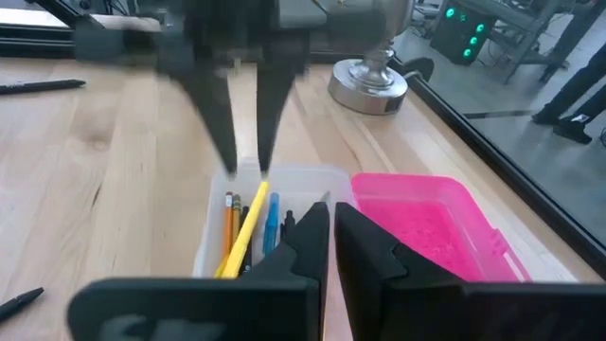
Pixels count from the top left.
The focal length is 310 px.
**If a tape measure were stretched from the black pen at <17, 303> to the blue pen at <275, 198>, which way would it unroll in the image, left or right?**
Right.

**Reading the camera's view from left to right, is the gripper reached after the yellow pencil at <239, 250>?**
Yes.

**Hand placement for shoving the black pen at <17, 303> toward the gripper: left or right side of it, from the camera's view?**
Left.

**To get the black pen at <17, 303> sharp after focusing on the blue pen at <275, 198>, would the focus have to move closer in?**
Yes.

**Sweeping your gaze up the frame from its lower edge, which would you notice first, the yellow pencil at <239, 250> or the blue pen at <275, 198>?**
The yellow pencil.

